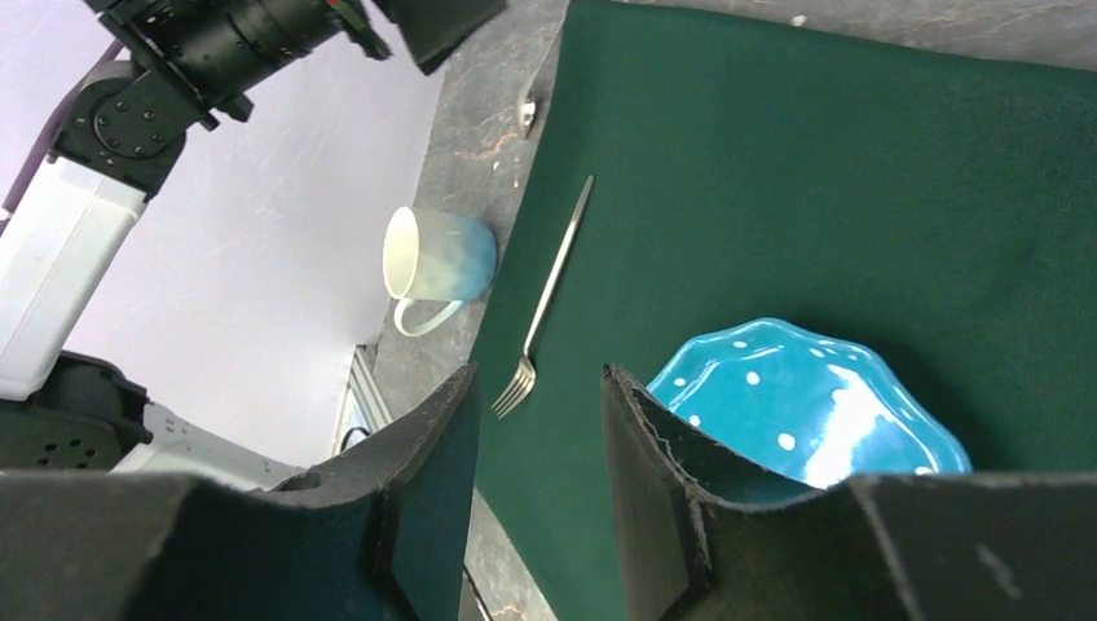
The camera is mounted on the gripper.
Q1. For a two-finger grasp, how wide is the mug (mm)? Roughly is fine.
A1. 109

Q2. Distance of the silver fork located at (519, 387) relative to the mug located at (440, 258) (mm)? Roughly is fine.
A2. 141

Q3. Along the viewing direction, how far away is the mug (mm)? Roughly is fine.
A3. 522

